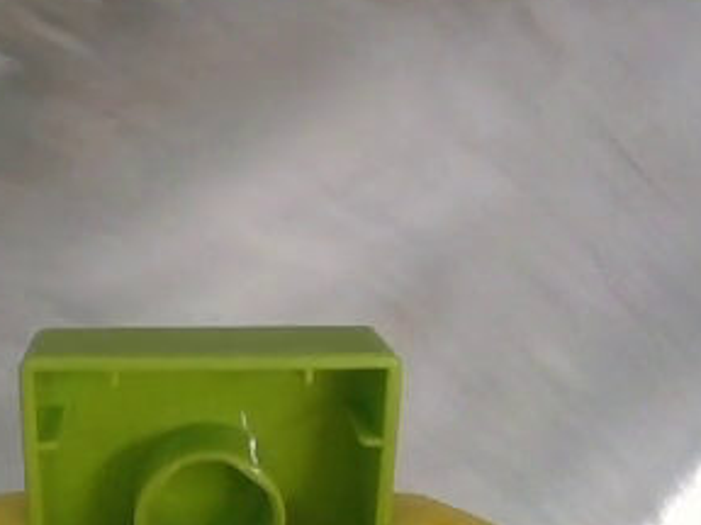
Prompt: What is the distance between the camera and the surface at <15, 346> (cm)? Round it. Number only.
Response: 21

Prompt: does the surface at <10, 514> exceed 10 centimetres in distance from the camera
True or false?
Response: False

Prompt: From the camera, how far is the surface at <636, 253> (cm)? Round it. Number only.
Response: 25

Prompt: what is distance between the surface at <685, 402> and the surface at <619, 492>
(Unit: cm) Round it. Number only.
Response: 3

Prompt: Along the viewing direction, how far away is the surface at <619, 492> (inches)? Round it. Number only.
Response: 9

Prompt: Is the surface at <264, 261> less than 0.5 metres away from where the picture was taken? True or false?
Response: True

